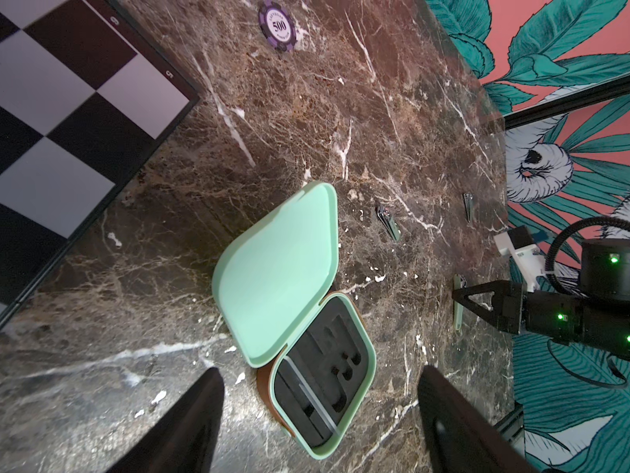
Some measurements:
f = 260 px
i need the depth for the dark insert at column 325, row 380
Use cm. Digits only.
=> 24.2
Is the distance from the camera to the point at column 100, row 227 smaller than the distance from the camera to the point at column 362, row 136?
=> Yes
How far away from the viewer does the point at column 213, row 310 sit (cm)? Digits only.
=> 19.4
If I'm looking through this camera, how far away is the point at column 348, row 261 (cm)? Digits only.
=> 28.9
